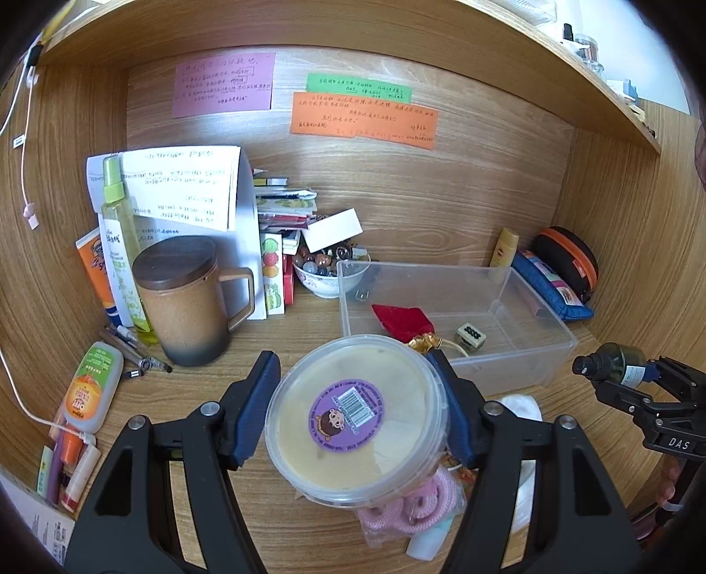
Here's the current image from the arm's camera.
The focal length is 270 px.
Prompt: Let me know the depth of the round lidded plastic tub near (354, 419). (Unit: millimeters) A rough figure will do.
Response: 82 millimeters.

Prompt: Now find how far the spot at pixel (264, 111) is from the round lidded plastic tub near (354, 419). (Unit: millimeters) A rough figure will do.
Response: Approximately 369 millimeters.

Prompt: What's the depth of the spot at pixel (497, 217) in this frame in millimeters? A rough figure will do.
Response: Somewhere near 442 millimeters.

Prompt: Report the depth value at the spot at pixel (490, 223). (Unit: millimeters) A rough figure will do.
Response: Somewhere near 446 millimeters.

